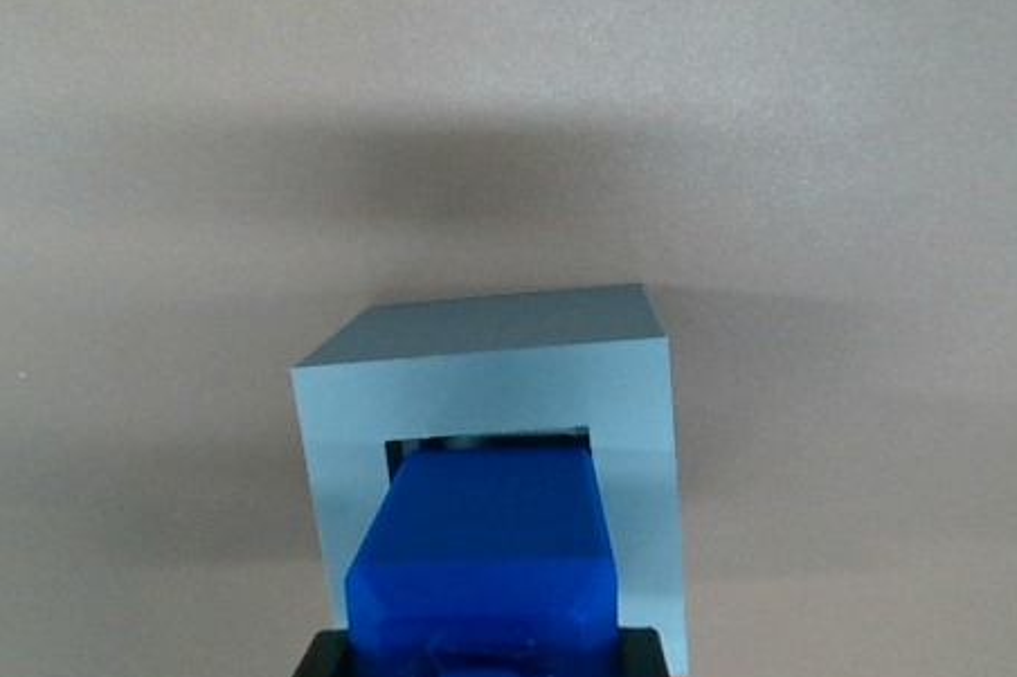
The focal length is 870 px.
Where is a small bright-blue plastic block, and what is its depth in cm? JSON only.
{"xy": [484, 574], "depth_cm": 14.4}
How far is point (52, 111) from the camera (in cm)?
27.0
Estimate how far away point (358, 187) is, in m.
0.273
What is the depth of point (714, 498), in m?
0.292
